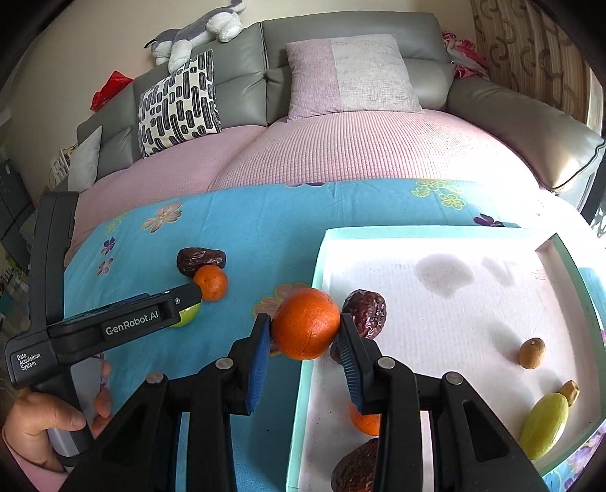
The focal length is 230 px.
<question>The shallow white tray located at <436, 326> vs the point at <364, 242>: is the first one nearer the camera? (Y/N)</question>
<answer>Y</answer>
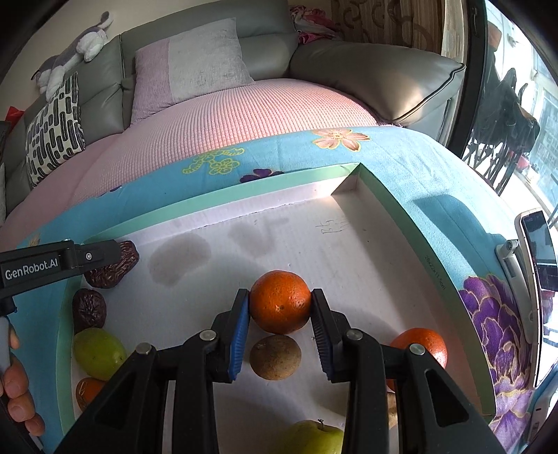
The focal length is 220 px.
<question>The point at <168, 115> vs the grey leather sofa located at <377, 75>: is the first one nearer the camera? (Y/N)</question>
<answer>N</answer>
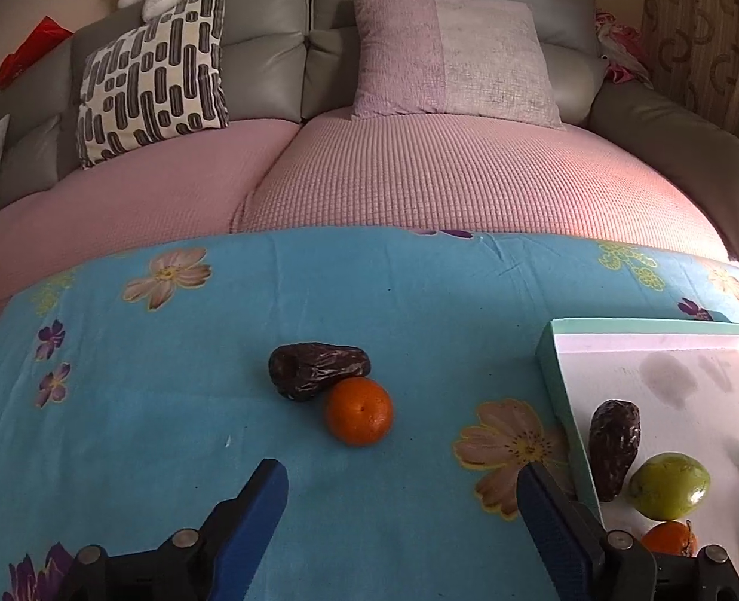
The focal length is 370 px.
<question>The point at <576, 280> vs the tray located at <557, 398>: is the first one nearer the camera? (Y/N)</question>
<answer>N</answer>
